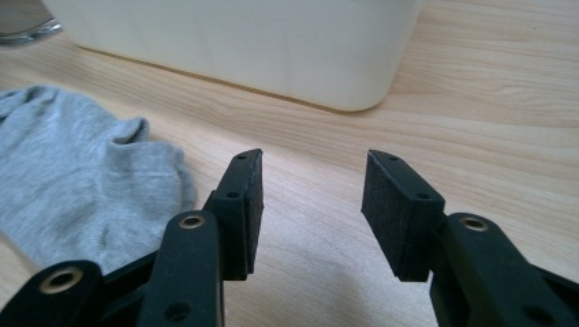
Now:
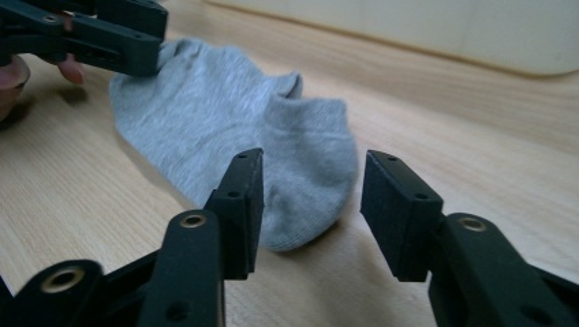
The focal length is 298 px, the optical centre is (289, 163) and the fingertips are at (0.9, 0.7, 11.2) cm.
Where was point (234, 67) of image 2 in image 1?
[81, 114]
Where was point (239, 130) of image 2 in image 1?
[83, 173]
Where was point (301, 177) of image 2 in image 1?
[134, 214]
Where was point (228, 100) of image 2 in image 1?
[74, 145]
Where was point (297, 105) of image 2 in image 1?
[123, 149]
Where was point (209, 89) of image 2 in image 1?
[59, 135]
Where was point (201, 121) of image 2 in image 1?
[46, 167]
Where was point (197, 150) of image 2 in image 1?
[36, 196]
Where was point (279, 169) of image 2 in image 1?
[117, 207]
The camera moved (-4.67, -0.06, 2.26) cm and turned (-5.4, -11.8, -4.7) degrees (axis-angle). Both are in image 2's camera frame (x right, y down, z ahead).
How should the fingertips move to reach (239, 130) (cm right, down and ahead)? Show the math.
Match in image 1: (83, 173)
Lens distortion: small
Without the rotation = (83, 173) rotated by (5.4, 11.8, 4.7) degrees = (164, 132)
Disparity in x = 164 - 239 = -75 px
Pixels from centre = 164 - 289 = -125 px
Depth = (focal length * move right - pixels from centre * move ahead) / disparity = (298 * (-4.67) - (-125) * 2.26) / (-75) = (-1391.66 - (-282.5)) / (-75) = -1109.16 / (-75) = 14.8 cm
Right of the camera = (x - centre x) * depth / focal length = (239 - 289) * 14.8 / 298 = -2.5 cm
Down from the camera = (y - centre y) * depth / focal length = (130 - 163) * 14.8 / 298 = -1.6 cm
Offset = (right, down, depth) - fingertips = (-2.5, -1.6, 14.8) - (0.9, 0.7, 11.2) = (-3.4, -2.3, 3.6) cm
Is that point where the fingertips would close? no
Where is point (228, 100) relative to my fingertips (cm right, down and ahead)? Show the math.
Match in image 1: (74, 145)
Lens distortion: small
Without the rotation = (74, 145) rotated by (5.4, 11.8, 4.7) degrees = (157, 107)
Disparity in x = 157 - 228 = -71 px
Pixels from centre = 157 - 289 = -132 px
Depth = (focal length * move right - pixels from centre * move ahead) / disparity = (298 * (-4.67) - (-132) * 2.26) / (-71) = (-1391.66 - (-298.32)) / (-71) = -1093.34 / (-71) = 15.4 cm
Right of the camera = (x - centre x) * depth / focal length = (228 - 289) * 15.4 / 298 = -3.2 cm
Down from the camera = (y - centre y) * depth / focal length = (100 - 163) * 15.4 / 298 = -3.3 cm
Offset = (right, down, depth) - fingertips = (-3.2, -3.3, 15.4) - (0.9, 0.7, 11.2) = (-4.1, -4.0, 4.2) cm
Is that point where the fingertips would close? no
